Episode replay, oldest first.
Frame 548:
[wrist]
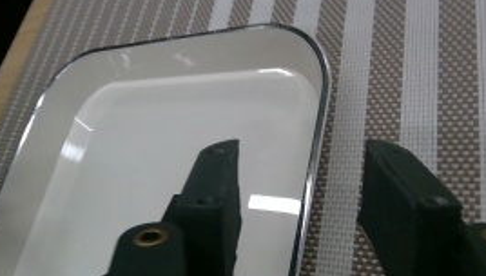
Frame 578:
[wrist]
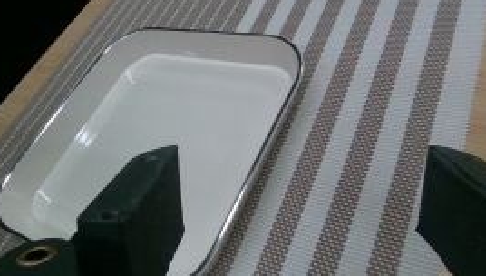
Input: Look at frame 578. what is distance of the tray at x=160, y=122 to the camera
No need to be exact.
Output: 24cm
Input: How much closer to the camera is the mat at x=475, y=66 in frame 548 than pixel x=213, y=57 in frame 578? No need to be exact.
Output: 14cm
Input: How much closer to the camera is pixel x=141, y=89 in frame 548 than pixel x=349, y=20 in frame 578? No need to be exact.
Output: 4cm
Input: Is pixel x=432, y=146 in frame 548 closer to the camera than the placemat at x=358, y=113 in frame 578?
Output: Yes
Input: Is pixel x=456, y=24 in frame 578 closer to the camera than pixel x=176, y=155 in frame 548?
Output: No
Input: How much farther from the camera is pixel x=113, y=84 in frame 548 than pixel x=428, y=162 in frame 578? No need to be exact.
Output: 11cm
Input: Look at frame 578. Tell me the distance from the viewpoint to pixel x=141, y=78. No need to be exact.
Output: 27cm
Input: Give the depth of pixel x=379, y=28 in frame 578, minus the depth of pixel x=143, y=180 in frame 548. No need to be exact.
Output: 5cm
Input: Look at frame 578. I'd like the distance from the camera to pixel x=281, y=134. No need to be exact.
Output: 20cm
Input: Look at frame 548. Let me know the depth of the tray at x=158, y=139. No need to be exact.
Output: 17cm
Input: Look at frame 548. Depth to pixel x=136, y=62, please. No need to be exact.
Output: 19cm
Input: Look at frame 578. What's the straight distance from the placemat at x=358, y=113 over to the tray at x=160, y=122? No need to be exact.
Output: 12cm
